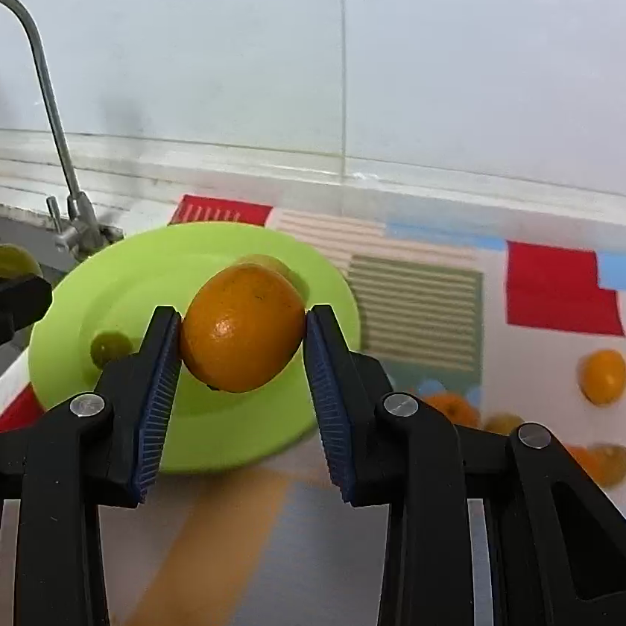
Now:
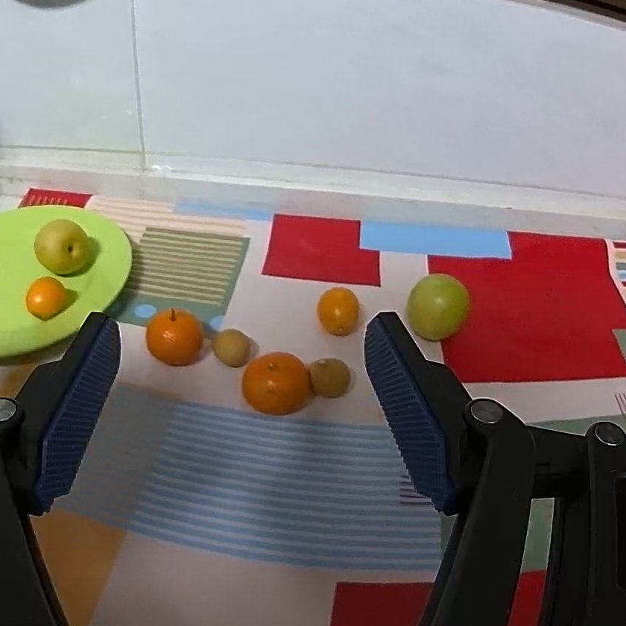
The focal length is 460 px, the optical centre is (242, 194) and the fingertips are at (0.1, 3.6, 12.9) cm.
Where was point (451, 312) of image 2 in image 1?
out of view
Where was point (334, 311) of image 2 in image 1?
[607, 379]
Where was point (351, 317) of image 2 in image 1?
[620, 384]
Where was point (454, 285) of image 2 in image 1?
out of view
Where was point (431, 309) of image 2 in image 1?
out of view
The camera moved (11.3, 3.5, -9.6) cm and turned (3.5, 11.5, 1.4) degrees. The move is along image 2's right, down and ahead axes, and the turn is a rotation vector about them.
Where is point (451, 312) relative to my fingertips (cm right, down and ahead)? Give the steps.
In image 1: out of view, so can't triangulate
Estimated depth ≈ 29.9 cm
Right of the camera ≈ 15.1 cm
Down from the camera ≈ 8.5 cm
From the fingertips = (right, down, depth) − fingertips = (15.1, 8.5, 29.9) − (0.1, 3.6, 12.9) = (15.0, 4.9, 17.0) cm
If I closed now, would that point be between the fingertips? no
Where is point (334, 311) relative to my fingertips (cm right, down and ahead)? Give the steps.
In image 1: (607, 379)
Lens distortion: too large to triangulate
Estimated depth ≈ 32.4 cm
Right of the camera ≈ 6.8 cm
Down from the camera ≈ 8.6 cm
From the fingertips = (right, down, depth) − fingertips = (6.8, 8.6, 32.4) − (0.1, 3.6, 12.9) = (6.7, 5.0, 19.5) cm
If I closed now, would that point be between the fingertips? no
